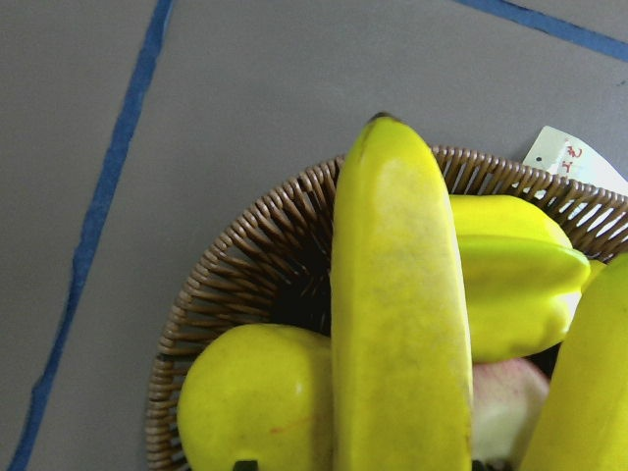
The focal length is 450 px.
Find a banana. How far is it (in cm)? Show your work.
Location: (399, 326)
Edge pixels: (332, 293), (463, 291)
Apparent size = sqrt((463 - 332)^2 + (293 - 291)^2) = 131 px
True size ≈ 3.7 cm
Depth = focal length * true size / apparent size = 450 * 3.7 / 131 = 12.7 cm
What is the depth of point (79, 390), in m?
0.225
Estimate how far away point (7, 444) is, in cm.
22.2
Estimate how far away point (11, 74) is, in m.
0.225
